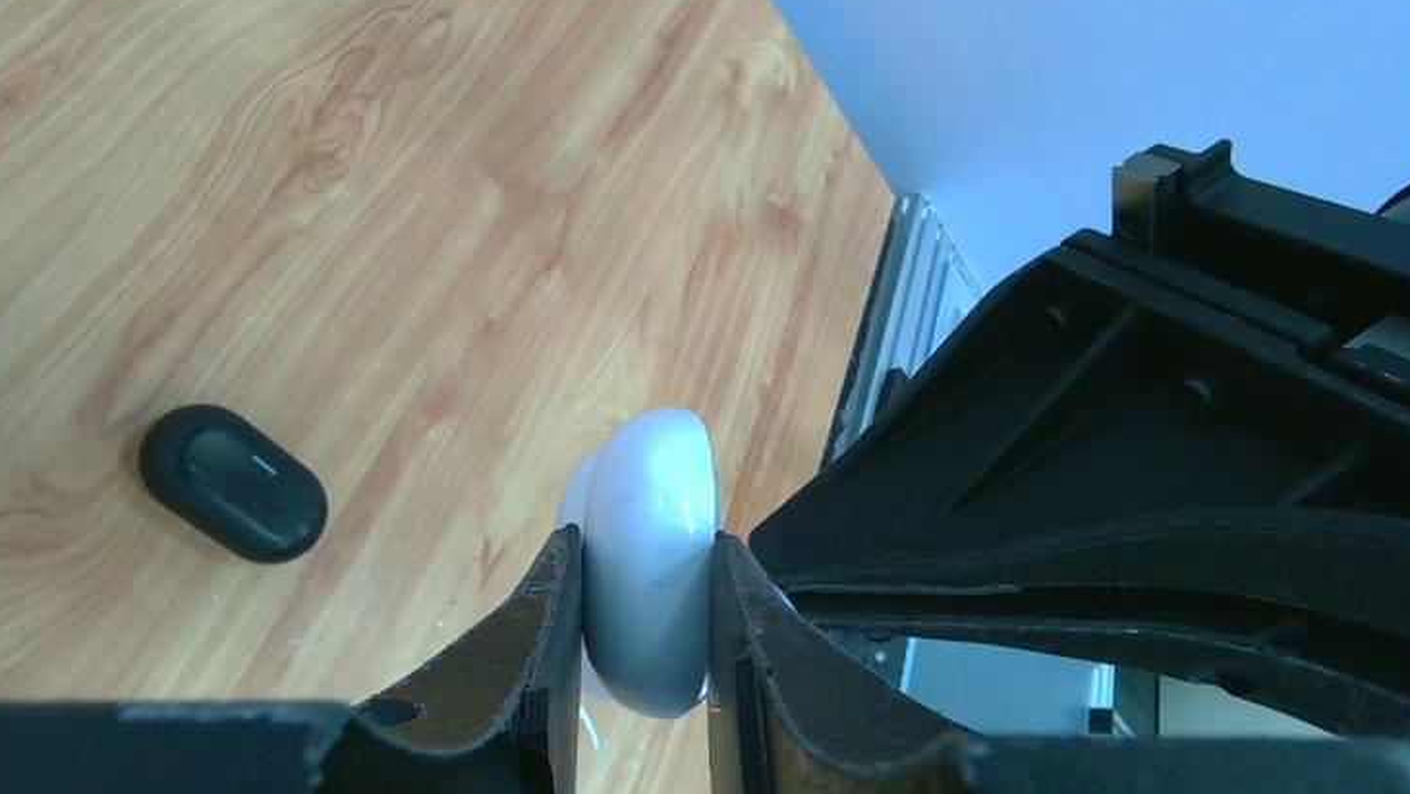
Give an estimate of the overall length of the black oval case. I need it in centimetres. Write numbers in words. Six centimetres.
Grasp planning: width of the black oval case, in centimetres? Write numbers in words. Four centimetres.
